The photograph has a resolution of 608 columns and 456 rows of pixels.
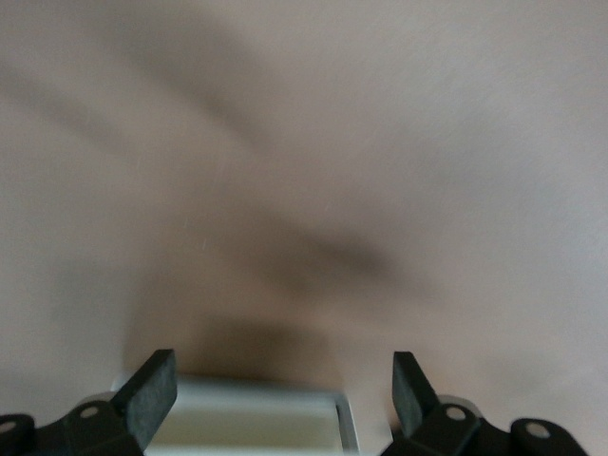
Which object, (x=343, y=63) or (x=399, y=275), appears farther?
(x=399, y=275)

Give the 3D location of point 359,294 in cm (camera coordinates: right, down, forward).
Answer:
(5.3, 6.2, 37.0)

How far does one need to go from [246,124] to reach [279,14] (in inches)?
2.81

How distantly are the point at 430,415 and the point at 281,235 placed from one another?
22.3 cm

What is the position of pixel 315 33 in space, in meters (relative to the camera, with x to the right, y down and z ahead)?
(0.005, -0.120, 0.222)

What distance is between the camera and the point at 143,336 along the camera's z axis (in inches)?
15.30

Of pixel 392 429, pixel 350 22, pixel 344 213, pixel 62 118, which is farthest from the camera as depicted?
pixel 392 429

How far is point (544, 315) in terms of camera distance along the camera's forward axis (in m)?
0.41

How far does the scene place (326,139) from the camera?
0.27m

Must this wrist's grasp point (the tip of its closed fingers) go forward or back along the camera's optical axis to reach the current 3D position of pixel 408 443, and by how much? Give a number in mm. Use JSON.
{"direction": "back", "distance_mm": 79}

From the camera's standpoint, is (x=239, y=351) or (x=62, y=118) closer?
(x=62, y=118)

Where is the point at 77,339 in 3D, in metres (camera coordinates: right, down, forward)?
(-0.242, 0.113, 0.384)

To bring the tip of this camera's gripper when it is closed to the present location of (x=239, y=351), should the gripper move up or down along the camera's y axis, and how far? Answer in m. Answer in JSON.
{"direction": "down", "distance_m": 0.072}

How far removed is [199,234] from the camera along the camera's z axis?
310 mm

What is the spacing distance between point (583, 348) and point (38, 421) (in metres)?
0.71

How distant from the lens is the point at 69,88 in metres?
0.23

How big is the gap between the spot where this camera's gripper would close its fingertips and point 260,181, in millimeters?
158

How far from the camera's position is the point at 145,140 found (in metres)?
0.26

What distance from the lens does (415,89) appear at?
0.811ft

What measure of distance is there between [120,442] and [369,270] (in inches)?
11.20

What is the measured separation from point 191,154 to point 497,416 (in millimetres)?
593

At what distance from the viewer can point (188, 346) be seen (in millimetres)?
403

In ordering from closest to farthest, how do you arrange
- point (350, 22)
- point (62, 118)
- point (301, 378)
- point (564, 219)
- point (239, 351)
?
point (350, 22) → point (62, 118) → point (564, 219) → point (239, 351) → point (301, 378)

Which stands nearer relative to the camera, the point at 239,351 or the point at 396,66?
the point at 396,66

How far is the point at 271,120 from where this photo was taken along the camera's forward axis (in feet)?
0.83

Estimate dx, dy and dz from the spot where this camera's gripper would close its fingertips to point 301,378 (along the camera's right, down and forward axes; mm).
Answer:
(4, 121, 296)

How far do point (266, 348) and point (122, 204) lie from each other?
223mm
